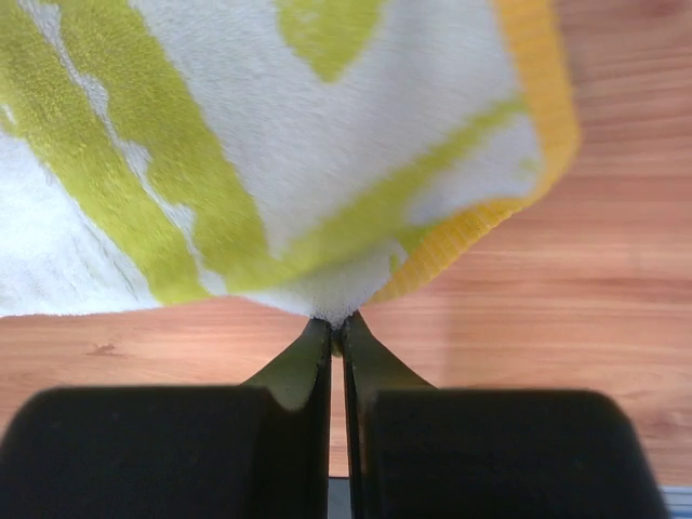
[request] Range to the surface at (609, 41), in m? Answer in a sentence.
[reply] The distance between the lens and the surface at (609, 41) is 0.117 meters.
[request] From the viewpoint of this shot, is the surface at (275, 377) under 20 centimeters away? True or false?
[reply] True.
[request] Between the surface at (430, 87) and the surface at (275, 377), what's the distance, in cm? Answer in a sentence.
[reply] The real-world distance between the surface at (430, 87) and the surface at (275, 377) is approximately 9.2 centimeters.
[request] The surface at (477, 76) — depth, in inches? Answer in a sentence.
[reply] From the viewpoint of this photo, the surface at (477, 76) is 4.7 inches away.
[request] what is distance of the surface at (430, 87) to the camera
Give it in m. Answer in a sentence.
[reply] The distance from the camera to the surface at (430, 87) is 0.122 meters.
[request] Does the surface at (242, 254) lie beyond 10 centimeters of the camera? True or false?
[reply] True.
